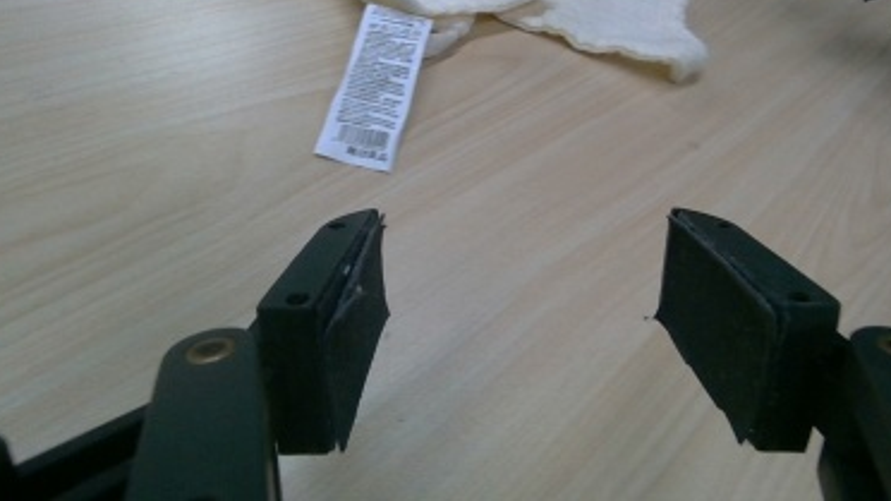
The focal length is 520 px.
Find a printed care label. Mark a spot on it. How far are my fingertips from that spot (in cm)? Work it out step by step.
Where the fingertips would meet: pixel (518, 248), depth ≈ 11.4 cm
Printed care label: pixel (367, 118), depth ≈ 20.3 cm
Forward = object depth - fingertip depth = 20.3 - 11.4 = 8.9 cm
Right of the fingertips ≈ -5.1 cm
Down from the fingertips ≈ -4.5 cm
Total distance = sqrt(forward^2 + right^2 + down^2) = sqrt(8.9^2 + (-5.1)^2 + (-4.5)^2) = 11.2 cm
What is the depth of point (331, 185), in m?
0.184
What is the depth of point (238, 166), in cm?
18.0
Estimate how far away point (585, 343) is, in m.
0.172
